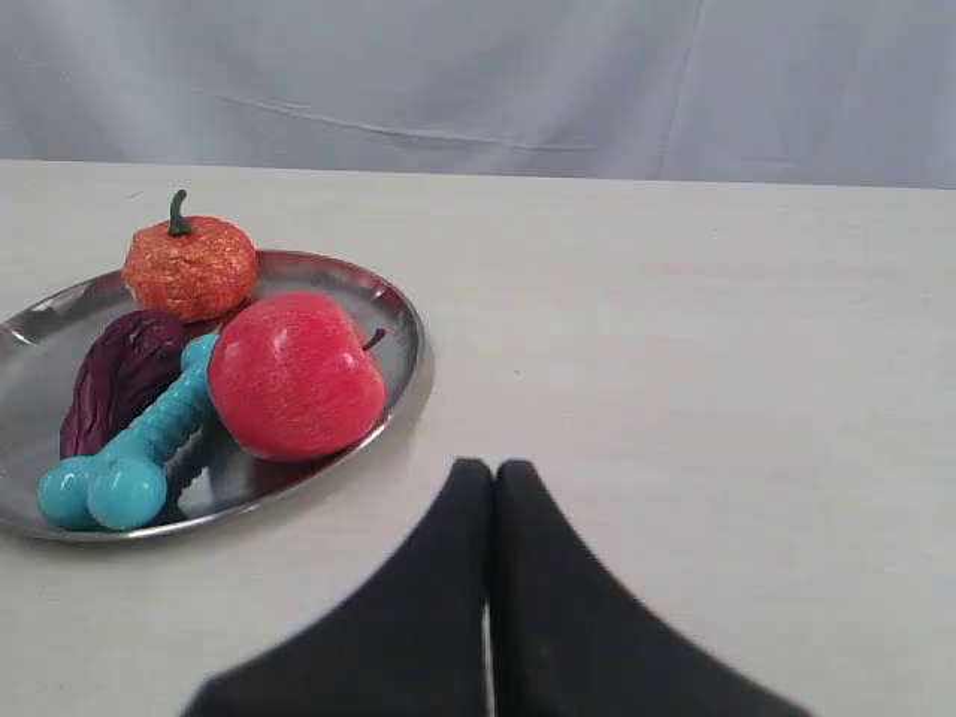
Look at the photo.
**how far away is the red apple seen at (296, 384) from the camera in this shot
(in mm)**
337 mm

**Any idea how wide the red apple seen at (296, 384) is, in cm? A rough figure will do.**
7 cm

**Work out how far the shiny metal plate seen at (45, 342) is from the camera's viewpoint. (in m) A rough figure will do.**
0.46 m

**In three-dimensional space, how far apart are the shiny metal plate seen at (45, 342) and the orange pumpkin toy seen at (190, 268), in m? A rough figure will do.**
0.10 m

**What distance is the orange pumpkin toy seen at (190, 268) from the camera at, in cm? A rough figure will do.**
46 cm

